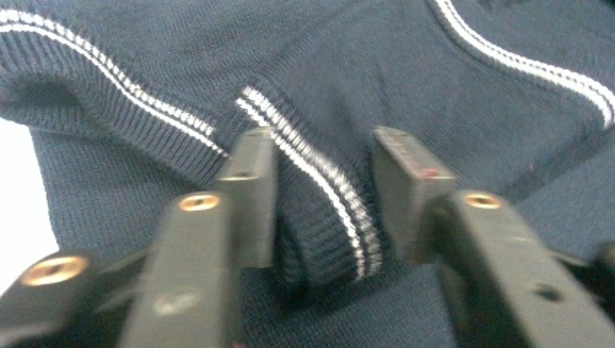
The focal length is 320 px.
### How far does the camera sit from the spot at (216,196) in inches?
3.0 inches

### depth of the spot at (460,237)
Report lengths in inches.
2.7 inches

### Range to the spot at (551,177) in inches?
5.4 inches

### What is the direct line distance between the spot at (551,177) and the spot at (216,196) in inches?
5.7 inches

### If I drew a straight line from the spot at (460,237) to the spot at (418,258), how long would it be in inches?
0.7 inches

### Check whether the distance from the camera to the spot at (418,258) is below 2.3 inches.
no

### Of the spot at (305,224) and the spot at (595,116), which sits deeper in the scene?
the spot at (595,116)

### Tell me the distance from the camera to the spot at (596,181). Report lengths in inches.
5.6 inches

